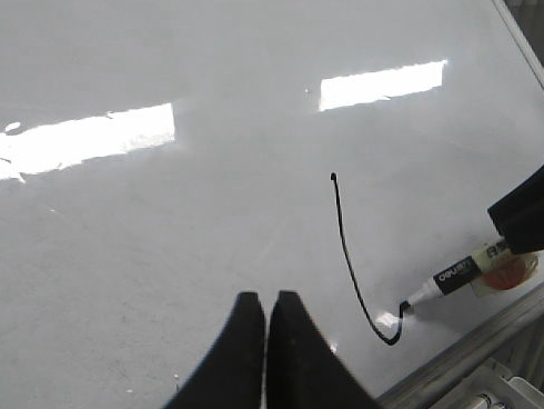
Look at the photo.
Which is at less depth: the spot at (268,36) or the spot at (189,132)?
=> The spot at (189,132).
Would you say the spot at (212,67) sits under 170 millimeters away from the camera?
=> No.
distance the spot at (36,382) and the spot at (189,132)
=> 156 millimeters.
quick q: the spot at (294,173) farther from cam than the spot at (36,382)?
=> Yes.
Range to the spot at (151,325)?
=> 278 millimeters.
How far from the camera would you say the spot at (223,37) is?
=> 369 millimeters.
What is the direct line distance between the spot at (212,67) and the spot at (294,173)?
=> 88 millimeters.
